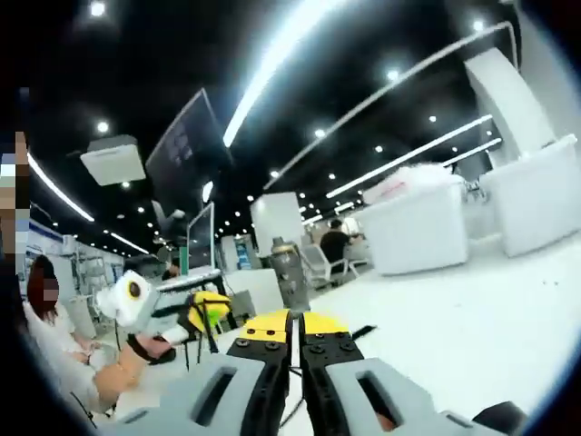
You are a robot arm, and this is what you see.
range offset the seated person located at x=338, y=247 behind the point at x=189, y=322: 264 centimeters
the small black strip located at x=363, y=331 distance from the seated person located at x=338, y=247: 254 centimeters
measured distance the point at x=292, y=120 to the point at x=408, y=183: 283 centimeters
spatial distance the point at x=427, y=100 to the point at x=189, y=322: 408 centimeters
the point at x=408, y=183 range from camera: 52 centimeters
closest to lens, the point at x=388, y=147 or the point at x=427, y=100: The point at x=427, y=100
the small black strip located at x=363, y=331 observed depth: 32 centimeters
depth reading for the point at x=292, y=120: 288 centimeters
